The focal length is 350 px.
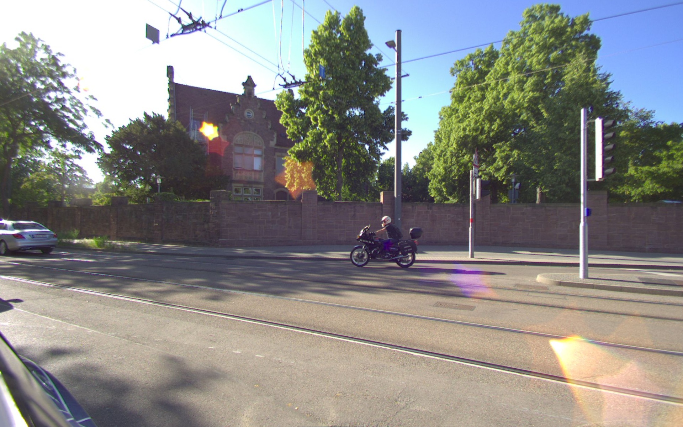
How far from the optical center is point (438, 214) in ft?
59.2

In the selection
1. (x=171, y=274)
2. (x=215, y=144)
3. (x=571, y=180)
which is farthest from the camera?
(x=215, y=144)

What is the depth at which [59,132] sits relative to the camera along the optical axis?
23.5 metres

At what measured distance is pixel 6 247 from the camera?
14.7 meters

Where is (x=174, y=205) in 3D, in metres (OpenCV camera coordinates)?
(-8.91, -0.36, 19.57)

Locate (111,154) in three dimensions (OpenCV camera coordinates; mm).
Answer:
(-17844, -4469, 28143)

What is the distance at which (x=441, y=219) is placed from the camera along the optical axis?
59.2 feet

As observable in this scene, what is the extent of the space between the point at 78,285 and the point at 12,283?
1674mm

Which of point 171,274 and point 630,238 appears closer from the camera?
point 171,274

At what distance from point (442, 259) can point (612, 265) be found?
17.9ft

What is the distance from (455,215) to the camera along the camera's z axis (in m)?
18.1

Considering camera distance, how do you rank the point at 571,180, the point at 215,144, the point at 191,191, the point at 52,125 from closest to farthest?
the point at 571,180
the point at 52,125
the point at 191,191
the point at 215,144

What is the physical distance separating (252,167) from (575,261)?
35444 mm

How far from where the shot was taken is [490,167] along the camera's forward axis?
31.5 metres

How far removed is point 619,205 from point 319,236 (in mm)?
13648

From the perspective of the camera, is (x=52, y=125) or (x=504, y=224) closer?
(x=504, y=224)

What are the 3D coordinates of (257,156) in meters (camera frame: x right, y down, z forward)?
(-9.45, -6.48, 42.34)

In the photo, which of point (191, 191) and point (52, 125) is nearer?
point (52, 125)

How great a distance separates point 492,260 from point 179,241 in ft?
50.9

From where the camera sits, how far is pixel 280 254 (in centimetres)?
1489

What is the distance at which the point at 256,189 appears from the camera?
4227 centimetres

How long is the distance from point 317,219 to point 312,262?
4.62 meters

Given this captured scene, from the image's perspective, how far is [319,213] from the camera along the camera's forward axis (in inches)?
699
